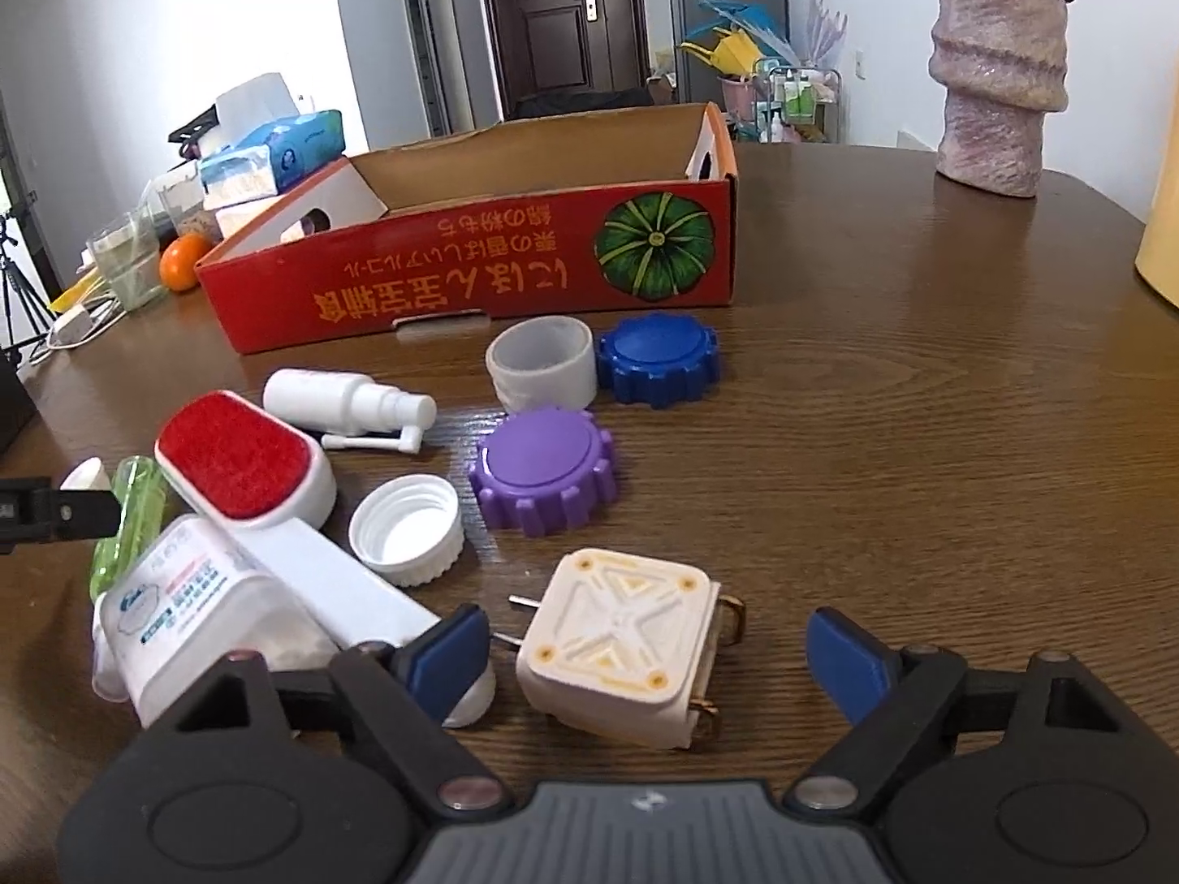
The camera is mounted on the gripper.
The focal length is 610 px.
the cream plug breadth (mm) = 45
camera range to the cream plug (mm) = 136
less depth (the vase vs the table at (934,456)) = table
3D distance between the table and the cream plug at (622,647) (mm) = 150
